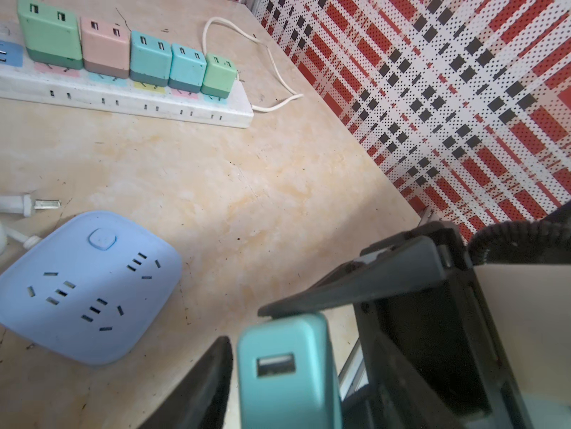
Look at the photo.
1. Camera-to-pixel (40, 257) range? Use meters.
0.189
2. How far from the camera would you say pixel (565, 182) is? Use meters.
0.442
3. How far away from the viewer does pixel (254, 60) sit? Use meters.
0.538
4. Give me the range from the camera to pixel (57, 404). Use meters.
0.179
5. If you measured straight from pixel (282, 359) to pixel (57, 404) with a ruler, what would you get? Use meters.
0.208
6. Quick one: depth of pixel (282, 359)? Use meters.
0.073
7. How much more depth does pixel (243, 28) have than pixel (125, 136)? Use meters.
0.288
